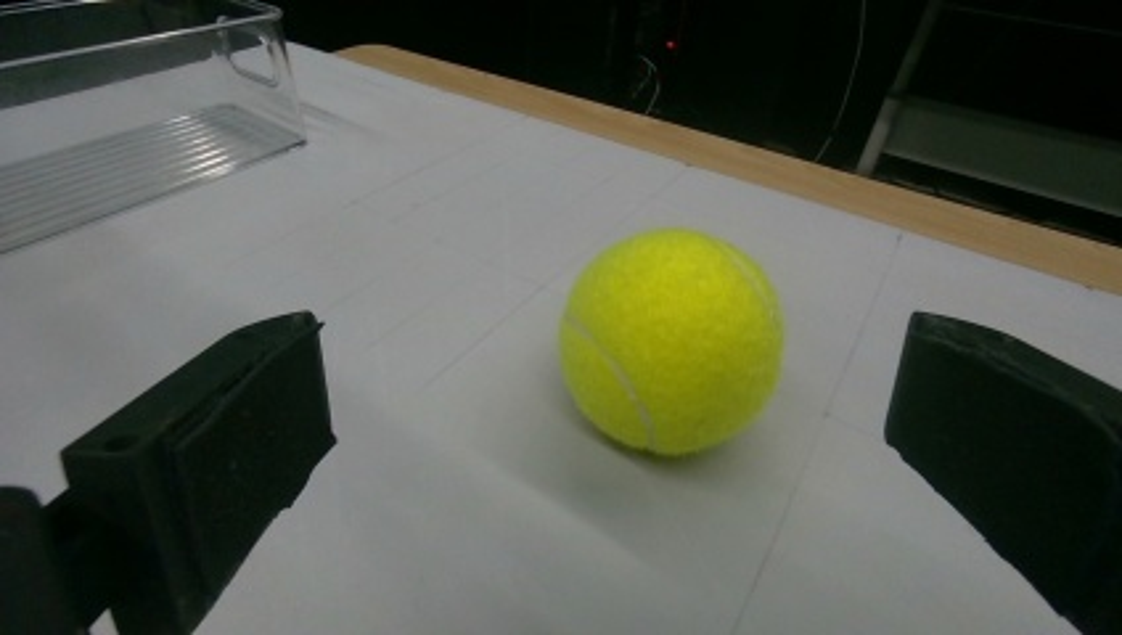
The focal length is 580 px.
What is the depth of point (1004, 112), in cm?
121.8
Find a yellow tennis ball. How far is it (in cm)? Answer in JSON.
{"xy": [670, 324], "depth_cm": 14.5}
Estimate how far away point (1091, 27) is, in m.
1.089
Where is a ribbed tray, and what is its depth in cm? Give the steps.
Position in the image: (80, 183)
Edges: (129, 134), (152, 199)
Size in the image = sqrt((152 - 129)^2 + (199 - 134)^2) = 69 px
Real size: about 3.2 cm
Distance = focal length * real size / size in the image = 580 * 3.2 / 69 = 26.9 cm
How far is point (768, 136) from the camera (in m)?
1.532
